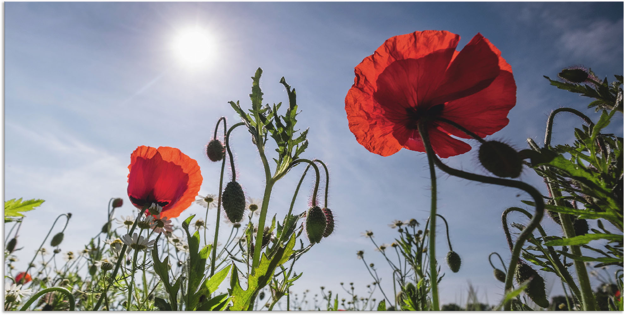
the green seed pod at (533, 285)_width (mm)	9
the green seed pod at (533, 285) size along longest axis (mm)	24
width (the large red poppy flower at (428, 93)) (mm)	71
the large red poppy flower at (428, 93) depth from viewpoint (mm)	171
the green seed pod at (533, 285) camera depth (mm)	181
